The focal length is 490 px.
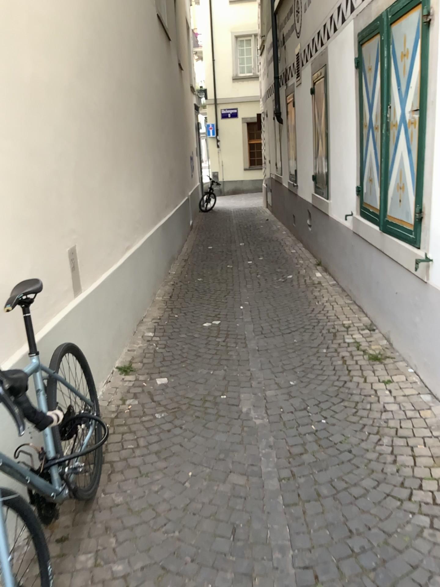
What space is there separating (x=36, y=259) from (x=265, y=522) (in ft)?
5.28

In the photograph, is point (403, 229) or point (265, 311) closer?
point (403, 229)

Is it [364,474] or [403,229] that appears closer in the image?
[364,474]

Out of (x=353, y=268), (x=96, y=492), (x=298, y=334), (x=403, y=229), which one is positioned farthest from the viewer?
(x=353, y=268)

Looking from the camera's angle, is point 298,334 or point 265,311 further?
point 265,311

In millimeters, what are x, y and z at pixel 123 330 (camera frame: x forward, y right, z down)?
(4051, -798, 315)

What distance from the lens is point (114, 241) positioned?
153 inches

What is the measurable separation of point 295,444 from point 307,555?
0.75 metres

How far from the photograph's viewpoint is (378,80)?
142 inches

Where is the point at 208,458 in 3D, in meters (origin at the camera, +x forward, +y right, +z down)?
(2.54, -0.06, 0.86)

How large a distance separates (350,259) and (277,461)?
2823mm

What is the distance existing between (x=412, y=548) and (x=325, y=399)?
4.02 ft

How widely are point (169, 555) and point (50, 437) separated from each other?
658mm

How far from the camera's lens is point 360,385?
3174mm

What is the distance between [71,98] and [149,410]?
76.9 inches

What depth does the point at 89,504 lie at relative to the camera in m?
2.16

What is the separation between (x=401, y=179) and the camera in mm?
3291

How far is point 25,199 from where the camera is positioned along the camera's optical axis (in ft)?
7.60

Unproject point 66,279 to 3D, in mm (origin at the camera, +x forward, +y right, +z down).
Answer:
(2818, -882, -69)

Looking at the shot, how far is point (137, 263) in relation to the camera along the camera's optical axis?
14.9 ft

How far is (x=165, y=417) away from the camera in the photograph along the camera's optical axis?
9.63ft

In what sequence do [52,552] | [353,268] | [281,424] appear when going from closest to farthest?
1. [52,552]
2. [281,424]
3. [353,268]

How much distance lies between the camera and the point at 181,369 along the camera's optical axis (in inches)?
143
